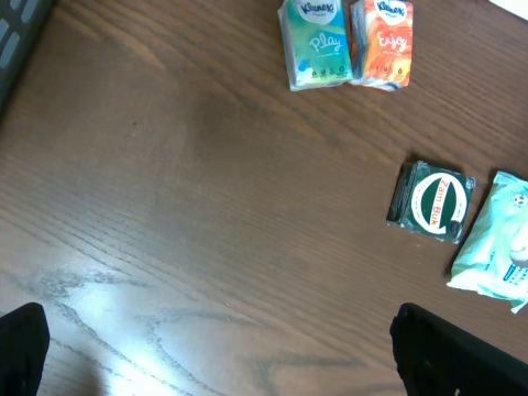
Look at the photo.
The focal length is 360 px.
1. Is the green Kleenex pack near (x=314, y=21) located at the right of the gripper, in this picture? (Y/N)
Y
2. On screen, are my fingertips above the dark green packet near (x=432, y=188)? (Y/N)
N
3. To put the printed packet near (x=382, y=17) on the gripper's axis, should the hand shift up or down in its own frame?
up
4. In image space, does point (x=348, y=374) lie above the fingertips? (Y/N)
N
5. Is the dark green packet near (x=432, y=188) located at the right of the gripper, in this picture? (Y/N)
Y
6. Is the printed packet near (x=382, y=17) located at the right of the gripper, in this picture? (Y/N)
Y
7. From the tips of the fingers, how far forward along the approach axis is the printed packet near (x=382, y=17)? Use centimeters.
26.9 cm
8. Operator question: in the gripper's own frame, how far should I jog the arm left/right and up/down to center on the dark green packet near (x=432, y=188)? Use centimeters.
right: 19.6 cm; down: 6.2 cm
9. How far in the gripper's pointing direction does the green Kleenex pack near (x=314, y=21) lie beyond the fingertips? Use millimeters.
264 mm
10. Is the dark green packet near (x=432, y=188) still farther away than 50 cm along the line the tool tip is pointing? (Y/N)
N
